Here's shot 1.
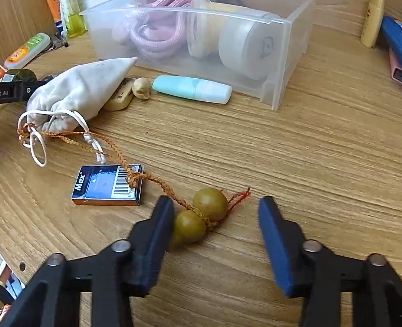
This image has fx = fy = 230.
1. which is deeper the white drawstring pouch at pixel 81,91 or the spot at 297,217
the white drawstring pouch at pixel 81,91
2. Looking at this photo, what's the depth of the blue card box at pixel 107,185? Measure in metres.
0.137 metres
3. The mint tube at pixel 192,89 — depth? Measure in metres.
0.187 metres
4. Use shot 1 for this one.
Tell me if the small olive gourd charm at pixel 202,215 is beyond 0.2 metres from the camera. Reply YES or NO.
NO
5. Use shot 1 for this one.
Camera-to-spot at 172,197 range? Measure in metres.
0.136 metres
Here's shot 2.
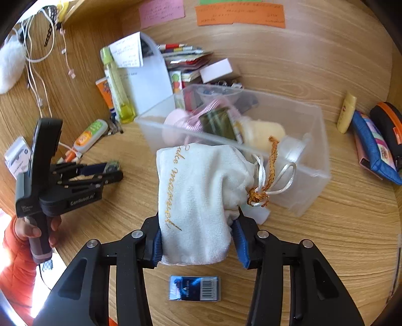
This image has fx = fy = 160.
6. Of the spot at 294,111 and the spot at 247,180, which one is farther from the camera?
the spot at 294,111
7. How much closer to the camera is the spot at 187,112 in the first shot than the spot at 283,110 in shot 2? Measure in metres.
0.040 metres
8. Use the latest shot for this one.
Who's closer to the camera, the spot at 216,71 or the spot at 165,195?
the spot at 165,195
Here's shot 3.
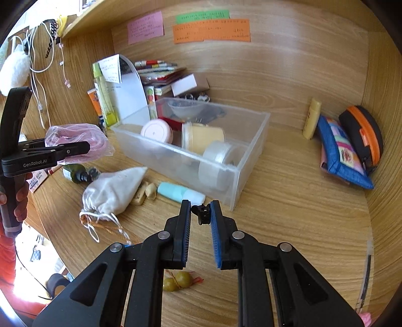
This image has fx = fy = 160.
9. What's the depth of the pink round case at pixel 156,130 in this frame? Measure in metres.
0.276 metres
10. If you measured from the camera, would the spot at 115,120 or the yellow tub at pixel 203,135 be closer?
the yellow tub at pixel 203,135
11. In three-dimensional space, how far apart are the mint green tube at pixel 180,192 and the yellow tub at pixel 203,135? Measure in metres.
0.090 metres
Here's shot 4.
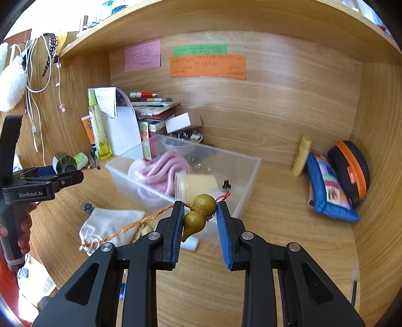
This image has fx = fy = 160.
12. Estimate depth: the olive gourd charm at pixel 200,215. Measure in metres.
0.106 metres
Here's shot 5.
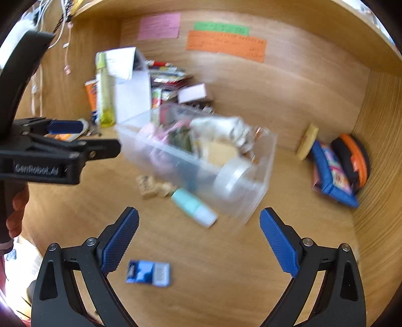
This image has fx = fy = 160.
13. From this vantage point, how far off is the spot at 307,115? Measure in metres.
0.328 metres
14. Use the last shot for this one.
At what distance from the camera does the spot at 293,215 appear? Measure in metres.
0.221 metres
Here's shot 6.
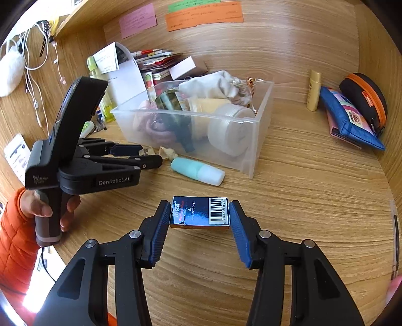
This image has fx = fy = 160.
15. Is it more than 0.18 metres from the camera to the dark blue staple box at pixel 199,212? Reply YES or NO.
NO
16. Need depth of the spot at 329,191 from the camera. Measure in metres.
0.141 metres
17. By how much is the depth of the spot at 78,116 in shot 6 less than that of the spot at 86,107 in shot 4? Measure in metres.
0.300 metres
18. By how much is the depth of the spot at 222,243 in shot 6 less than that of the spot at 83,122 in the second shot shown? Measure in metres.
0.204 metres
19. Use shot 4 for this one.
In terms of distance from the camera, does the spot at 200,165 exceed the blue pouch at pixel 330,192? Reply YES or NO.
YES
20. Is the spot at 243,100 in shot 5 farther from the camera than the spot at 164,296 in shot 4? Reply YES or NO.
YES
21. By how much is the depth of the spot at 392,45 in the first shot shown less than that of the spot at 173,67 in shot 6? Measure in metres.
0.122 metres
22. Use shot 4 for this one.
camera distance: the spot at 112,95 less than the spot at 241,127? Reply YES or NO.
YES
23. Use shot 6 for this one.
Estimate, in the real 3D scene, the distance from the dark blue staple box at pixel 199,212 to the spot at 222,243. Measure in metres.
0.044 metres
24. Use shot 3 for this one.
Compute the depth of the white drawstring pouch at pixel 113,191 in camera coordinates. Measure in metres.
0.188 metres
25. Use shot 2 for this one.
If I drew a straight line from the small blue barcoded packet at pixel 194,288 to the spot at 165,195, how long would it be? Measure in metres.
0.102 metres
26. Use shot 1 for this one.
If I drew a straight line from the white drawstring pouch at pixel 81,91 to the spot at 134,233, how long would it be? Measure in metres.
0.126 metres
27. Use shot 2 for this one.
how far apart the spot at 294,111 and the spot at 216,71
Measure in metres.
0.177 metres
